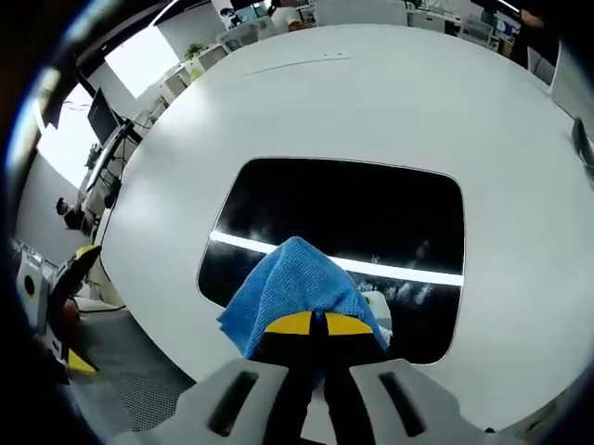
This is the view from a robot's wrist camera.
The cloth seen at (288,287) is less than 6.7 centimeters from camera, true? Nope.
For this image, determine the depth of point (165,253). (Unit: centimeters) 20.0 centimeters.
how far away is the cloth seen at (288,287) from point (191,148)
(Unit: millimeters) 311 millimeters.
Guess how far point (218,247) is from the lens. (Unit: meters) 0.175 meters.
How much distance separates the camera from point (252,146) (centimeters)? 22.7 centimeters.
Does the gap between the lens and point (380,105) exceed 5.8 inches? Yep.
